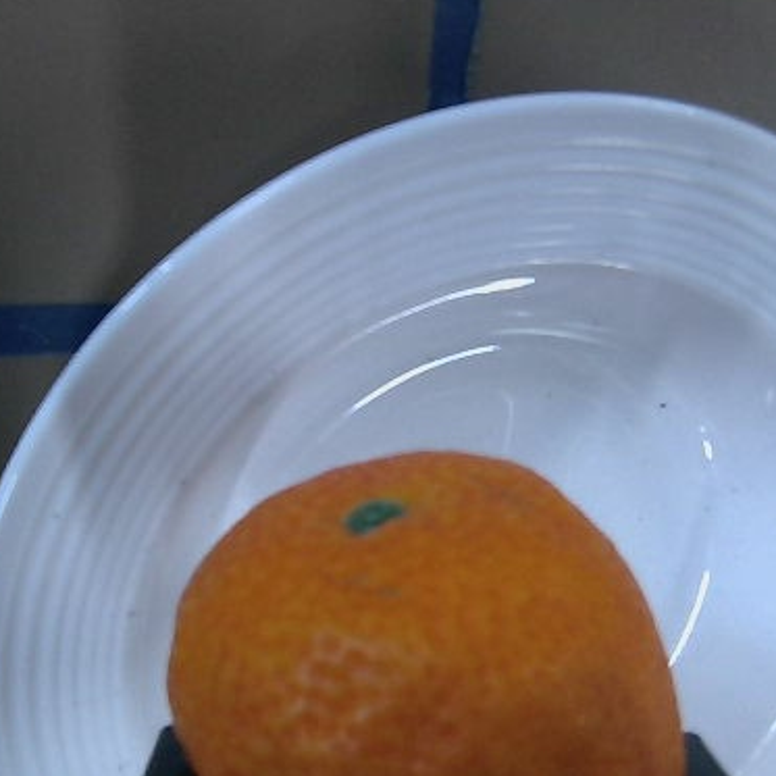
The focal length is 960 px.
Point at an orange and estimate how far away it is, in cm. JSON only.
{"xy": [425, 706], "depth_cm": 12.1}
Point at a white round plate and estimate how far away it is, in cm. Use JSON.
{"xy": [618, 294], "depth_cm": 18.6}
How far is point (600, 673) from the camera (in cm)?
12.8
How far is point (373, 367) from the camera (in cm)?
18.1
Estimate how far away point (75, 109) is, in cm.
17.0
